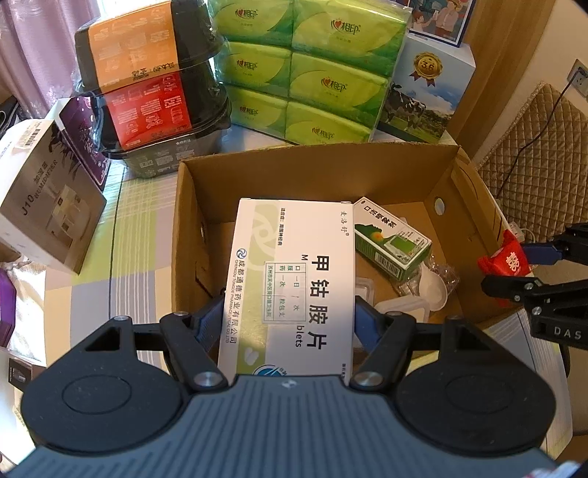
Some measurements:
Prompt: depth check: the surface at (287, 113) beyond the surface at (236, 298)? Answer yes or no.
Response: Yes.

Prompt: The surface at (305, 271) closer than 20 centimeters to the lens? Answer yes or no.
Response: Yes.

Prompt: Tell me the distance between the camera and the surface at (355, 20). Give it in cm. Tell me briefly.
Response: 22.9 centimeters, roughly.

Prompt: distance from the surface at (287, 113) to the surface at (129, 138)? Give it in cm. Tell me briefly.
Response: Somewhere around 23.2 centimeters.

